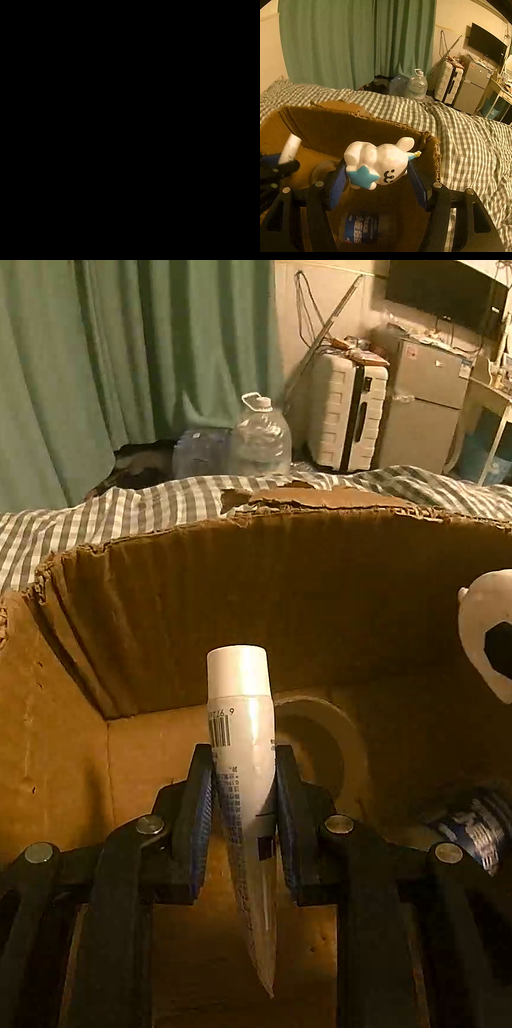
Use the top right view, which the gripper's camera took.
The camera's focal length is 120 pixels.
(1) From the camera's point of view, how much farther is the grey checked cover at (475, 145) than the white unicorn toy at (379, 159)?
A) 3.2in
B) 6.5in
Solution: B
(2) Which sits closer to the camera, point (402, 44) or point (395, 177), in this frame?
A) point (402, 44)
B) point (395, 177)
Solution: B
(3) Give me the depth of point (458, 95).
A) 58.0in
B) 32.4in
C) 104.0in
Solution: A
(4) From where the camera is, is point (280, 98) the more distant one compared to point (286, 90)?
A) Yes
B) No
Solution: B
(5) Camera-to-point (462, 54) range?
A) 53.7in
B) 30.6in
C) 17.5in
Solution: A
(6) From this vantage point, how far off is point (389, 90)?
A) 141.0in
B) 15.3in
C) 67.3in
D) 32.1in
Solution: C
